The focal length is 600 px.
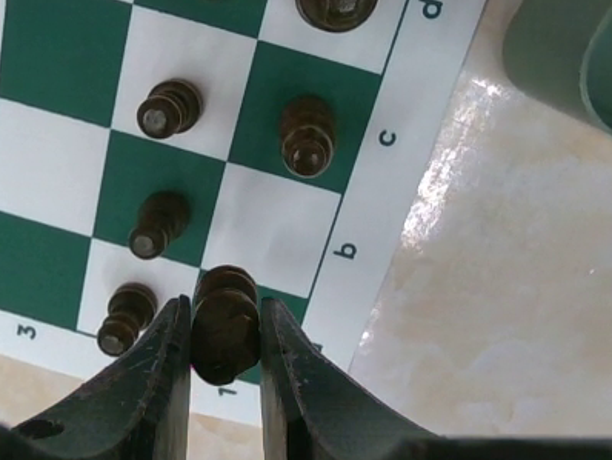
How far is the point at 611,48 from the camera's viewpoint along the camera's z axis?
0.172m

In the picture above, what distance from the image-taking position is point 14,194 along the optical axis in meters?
0.186

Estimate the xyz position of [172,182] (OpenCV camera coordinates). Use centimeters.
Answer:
(-4.2, -1.5, 18.5)

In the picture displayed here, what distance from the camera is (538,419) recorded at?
0.710 ft

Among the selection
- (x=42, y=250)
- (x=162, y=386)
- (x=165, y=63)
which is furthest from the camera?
(x=42, y=250)

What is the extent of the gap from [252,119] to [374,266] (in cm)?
6.0

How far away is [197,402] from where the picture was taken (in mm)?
213

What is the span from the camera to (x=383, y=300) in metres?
0.200

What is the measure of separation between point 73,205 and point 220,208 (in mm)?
48

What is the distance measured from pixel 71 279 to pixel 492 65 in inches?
5.80

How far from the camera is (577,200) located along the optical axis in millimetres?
188

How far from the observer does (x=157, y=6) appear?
0.548 ft

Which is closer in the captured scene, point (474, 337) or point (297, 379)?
point (297, 379)

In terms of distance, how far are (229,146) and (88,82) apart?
4.6 cm

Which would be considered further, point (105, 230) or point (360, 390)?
point (105, 230)

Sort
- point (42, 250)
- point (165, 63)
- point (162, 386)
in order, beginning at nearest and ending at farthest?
point (162, 386) < point (165, 63) < point (42, 250)

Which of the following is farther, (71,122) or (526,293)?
(526,293)

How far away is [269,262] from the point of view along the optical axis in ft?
0.638

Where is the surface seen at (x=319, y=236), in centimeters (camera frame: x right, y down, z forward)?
(0.4, 0.2, 19.1)

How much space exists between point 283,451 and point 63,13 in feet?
0.493

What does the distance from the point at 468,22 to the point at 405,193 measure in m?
0.051

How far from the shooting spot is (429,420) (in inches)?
8.55

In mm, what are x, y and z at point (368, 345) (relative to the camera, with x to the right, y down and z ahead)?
(21, 39, 206)
